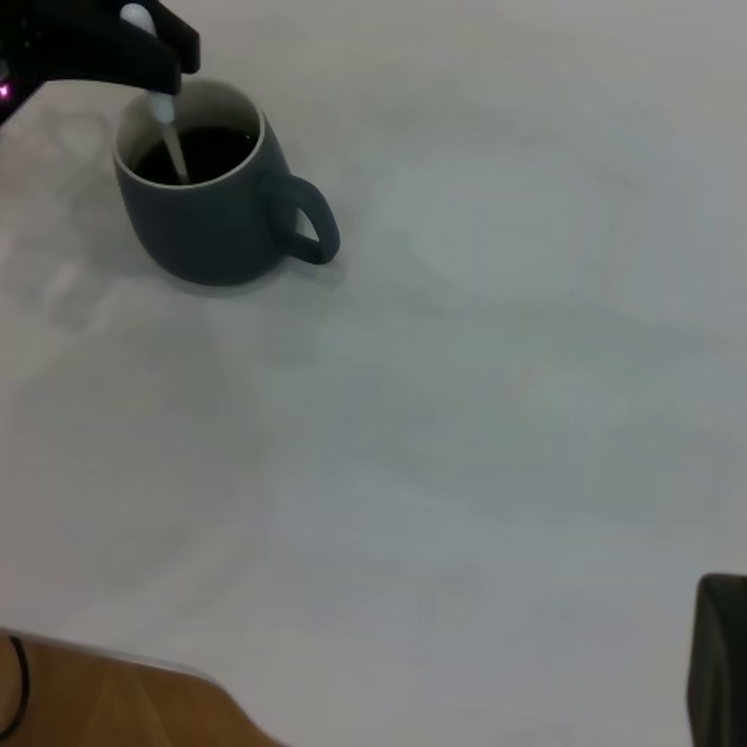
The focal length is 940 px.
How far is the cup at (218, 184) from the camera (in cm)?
51.3
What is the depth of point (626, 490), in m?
0.51
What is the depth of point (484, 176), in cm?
61.9
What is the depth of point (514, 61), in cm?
67.3
